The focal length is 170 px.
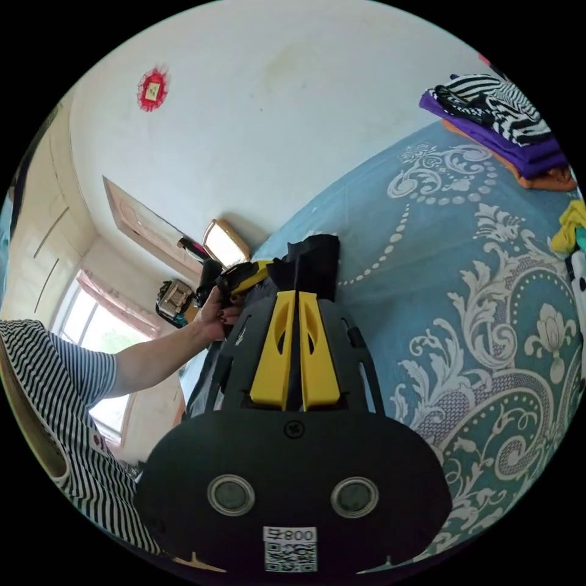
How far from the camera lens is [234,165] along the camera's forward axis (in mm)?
707

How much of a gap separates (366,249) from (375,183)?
25.7 centimetres

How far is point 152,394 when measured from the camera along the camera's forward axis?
99.45 inches

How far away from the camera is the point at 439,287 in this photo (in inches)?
5.81

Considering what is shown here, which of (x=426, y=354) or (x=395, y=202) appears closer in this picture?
(x=426, y=354)

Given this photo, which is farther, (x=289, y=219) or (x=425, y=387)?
(x=289, y=219)

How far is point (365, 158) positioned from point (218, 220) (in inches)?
38.59

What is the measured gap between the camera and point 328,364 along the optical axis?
0.071m

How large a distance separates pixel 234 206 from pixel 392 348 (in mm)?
1127

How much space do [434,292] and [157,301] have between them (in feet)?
10.649

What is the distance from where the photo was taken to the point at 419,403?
11.0 centimetres

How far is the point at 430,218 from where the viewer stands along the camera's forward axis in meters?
0.195

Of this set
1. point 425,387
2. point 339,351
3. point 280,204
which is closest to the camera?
point 339,351

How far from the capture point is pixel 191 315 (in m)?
2.619

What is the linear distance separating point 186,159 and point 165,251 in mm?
1861

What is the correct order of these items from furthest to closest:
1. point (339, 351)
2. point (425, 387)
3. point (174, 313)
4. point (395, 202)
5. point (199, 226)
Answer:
point (174, 313)
point (199, 226)
point (395, 202)
point (425, 387)
point (339, 351)

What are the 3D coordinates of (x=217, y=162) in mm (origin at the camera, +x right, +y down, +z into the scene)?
(-418, -739, 706)

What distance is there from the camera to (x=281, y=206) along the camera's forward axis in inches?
33.98

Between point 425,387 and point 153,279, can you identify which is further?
point 153,279

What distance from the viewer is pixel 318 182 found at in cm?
67.8

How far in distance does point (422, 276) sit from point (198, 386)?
0.792m

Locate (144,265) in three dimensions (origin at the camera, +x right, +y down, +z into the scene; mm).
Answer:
(-2959, -636, 2586)

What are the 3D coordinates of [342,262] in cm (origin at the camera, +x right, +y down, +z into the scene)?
(9.5, -6.9, 32.4)
